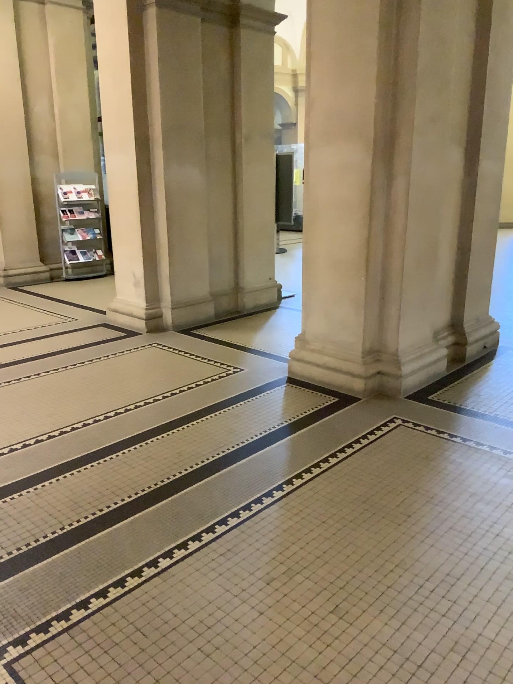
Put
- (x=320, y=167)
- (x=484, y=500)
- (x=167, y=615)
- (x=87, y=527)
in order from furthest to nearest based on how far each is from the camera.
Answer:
(x=320, y=167)
(x=484, y=500)
(x=87, y=527)
(x=167, y=615)

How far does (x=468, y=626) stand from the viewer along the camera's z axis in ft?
6.62

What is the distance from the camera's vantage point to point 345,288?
4.13 m

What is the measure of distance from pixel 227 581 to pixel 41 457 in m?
1.50

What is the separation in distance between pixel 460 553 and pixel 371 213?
238 centimetres

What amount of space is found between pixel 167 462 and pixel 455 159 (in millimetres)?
2950

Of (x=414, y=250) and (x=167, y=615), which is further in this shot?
(x=414, y=250)

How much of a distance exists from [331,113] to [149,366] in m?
2.42

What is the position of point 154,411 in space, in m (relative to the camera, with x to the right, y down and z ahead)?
(-0.69, 0.47, 3.87)

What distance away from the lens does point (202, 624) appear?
2.03 meters

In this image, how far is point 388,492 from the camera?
2.86 metres

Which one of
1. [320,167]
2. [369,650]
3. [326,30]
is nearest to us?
[369,650]

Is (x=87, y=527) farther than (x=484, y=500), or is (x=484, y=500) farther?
(x=484, y=500)

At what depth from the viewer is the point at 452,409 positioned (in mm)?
3880

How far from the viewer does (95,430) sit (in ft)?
11.8

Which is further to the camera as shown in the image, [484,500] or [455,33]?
[455,33]

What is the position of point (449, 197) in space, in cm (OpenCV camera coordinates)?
(142, -107, 419)

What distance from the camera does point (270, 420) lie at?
375 centimetres

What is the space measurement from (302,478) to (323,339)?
5.04ft

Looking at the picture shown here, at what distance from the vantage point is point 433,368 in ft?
14.5

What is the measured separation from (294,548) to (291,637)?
0.49m

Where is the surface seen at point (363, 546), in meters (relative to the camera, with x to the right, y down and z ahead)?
(0.46, 0.87, 2.45)

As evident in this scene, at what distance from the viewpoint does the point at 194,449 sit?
11.0 ft
